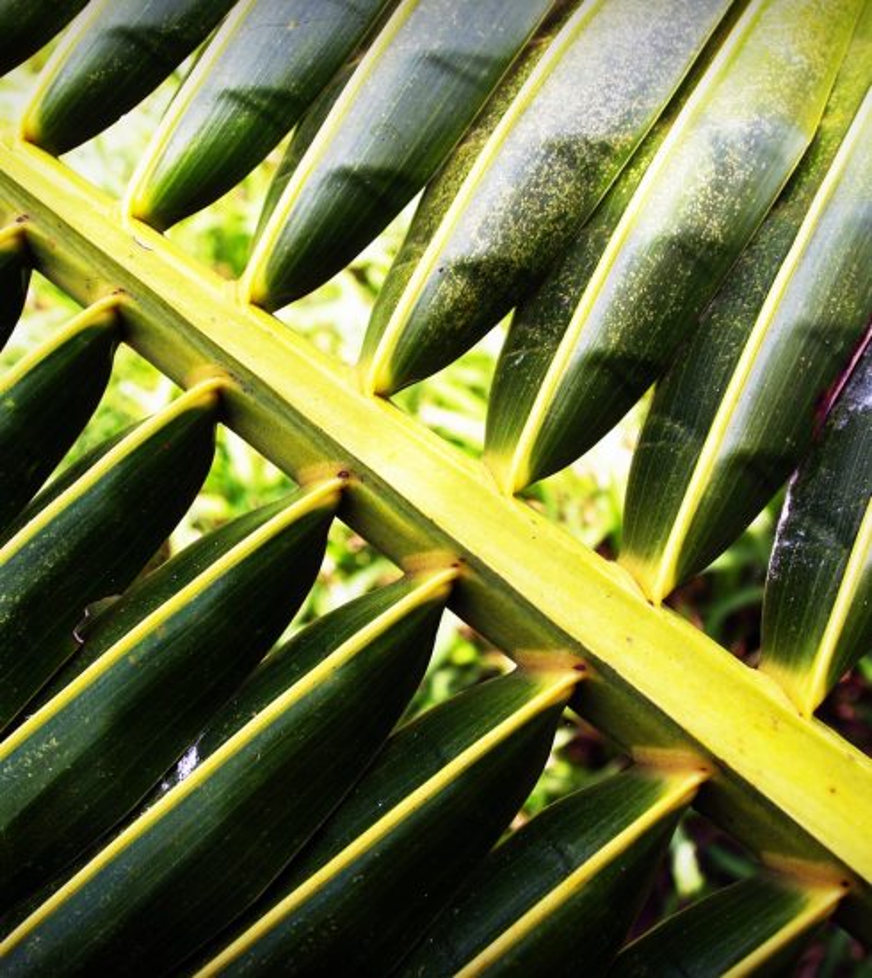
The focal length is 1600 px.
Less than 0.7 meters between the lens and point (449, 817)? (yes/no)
yes
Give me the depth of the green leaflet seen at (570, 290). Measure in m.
I'd say 0.431 meters.
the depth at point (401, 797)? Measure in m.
Roughly 0.404 meters.
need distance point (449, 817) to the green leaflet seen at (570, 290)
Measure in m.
Somewhere around 0.143 meters.
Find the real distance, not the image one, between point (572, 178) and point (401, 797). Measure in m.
approx 0.169 meters
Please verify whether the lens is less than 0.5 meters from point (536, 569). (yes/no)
yes
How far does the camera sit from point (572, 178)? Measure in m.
I'd say 0.427 meters.
